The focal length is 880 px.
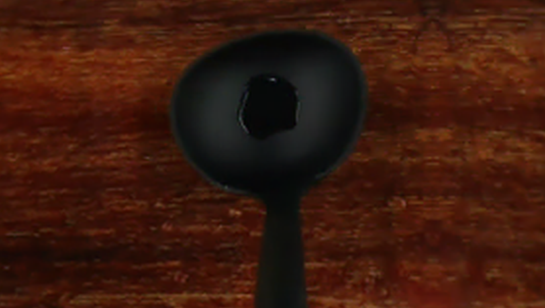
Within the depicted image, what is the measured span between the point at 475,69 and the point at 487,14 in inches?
1.15

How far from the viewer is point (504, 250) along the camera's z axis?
0.443m

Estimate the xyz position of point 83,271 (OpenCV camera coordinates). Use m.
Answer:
(-0.098, 0.061, 0.461)

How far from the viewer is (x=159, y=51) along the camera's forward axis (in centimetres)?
46.9

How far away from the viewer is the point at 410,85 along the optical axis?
0.455 meters

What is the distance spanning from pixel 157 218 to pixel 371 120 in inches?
4.80

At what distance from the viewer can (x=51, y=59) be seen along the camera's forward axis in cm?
47.4

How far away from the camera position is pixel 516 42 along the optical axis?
0.452 meters

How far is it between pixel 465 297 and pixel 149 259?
6.38 inches

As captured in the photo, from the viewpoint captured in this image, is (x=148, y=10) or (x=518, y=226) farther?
(x=148, y=10)

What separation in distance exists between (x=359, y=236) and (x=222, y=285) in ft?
0.245

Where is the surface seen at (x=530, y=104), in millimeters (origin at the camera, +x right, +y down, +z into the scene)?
(131, -25, 449)

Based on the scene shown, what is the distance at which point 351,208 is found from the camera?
451mm

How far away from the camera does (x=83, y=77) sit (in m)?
0.471

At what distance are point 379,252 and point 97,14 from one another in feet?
0.637

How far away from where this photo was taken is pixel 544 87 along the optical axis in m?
0.449

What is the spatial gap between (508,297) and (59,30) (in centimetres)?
27.1

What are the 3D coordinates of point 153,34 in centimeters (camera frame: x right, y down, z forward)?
(-6.3, -6.3, 47.0)

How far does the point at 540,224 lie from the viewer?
44.2 cm
